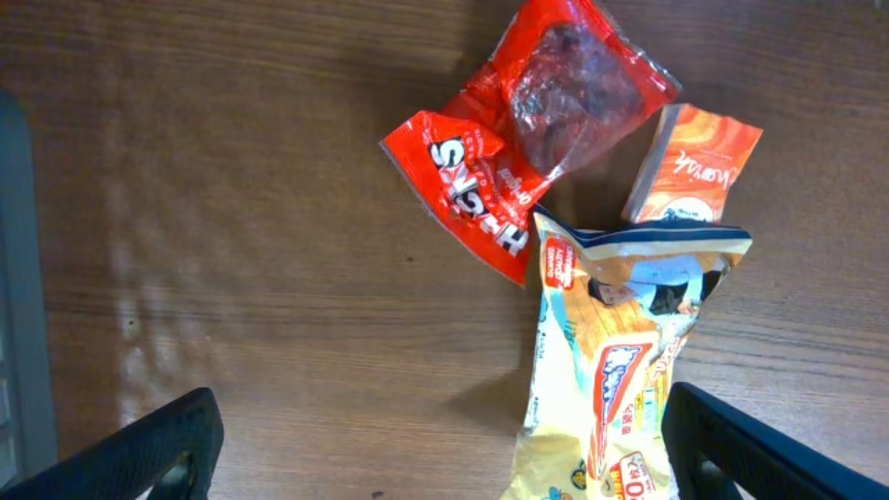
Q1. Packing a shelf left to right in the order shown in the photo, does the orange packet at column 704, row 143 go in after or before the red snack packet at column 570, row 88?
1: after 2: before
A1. 1

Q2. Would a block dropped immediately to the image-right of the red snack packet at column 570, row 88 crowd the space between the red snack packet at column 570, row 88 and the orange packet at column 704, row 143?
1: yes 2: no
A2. 1

